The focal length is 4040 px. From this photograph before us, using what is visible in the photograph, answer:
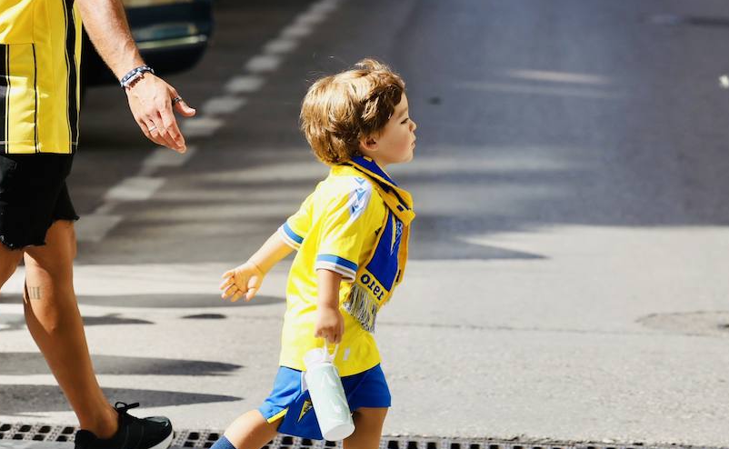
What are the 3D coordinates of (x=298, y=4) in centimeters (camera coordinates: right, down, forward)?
(-63, -211, 3876)

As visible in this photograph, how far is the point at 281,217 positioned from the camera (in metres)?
18.4

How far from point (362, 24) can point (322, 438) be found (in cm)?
2516

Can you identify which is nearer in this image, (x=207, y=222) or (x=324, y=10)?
(x=207, y=222)

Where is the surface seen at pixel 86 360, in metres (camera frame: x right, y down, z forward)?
(-0.71, 0.35, 10.31)

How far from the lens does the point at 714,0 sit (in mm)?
41011

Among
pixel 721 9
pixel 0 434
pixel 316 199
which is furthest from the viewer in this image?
pixel 721 9

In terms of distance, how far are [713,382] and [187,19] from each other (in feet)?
30.1

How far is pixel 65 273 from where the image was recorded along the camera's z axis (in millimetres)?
10122

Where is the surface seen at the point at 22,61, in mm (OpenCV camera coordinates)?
(-821, -391, 9707)

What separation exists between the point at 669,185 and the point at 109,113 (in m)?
5.49

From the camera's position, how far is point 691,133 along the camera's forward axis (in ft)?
79.2

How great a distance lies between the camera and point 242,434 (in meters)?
9.58

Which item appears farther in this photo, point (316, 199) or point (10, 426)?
point (10, 426)

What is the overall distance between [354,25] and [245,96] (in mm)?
8114

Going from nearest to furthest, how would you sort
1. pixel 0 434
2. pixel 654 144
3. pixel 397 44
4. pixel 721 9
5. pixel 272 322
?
pixel 0 434 < pixel 272 322 < pixel 654 144 < pixel 397 44 < pixel 721 9

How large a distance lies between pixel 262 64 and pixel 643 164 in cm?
818

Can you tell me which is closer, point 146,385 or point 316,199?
point 316,199

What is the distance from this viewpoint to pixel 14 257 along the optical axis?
9.93 metres

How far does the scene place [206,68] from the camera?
29.4 meters

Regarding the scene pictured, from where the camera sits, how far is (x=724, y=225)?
1872cm

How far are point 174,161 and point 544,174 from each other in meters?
1.97

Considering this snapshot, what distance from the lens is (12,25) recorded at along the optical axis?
9.69 metres
